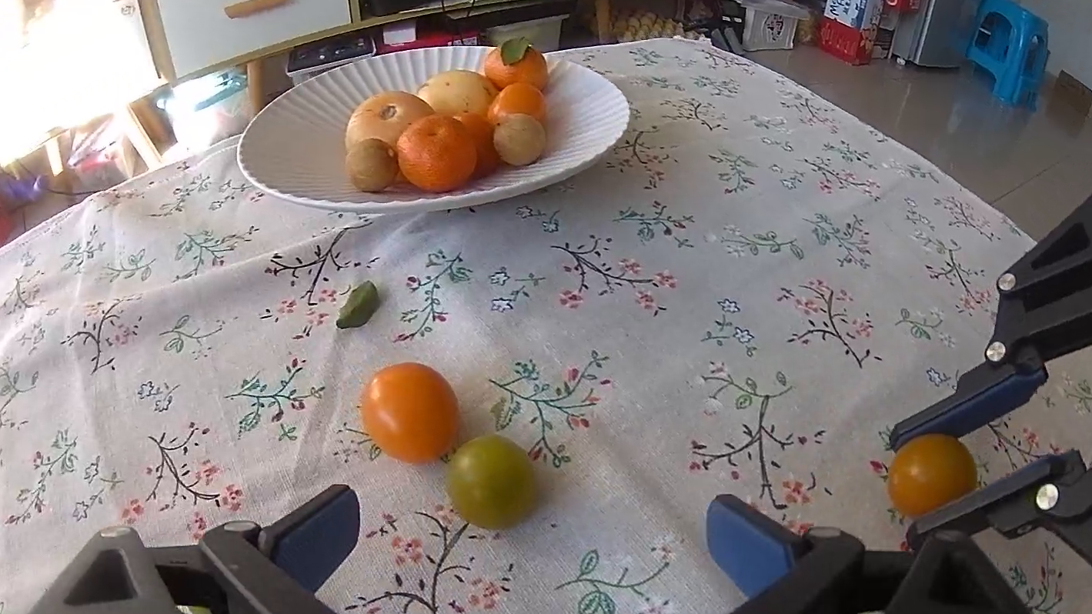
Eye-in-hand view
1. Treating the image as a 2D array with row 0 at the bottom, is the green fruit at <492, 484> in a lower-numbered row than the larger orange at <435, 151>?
Yes
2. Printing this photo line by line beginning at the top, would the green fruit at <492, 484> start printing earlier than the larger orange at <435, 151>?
No
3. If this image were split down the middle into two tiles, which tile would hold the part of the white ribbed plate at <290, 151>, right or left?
Left
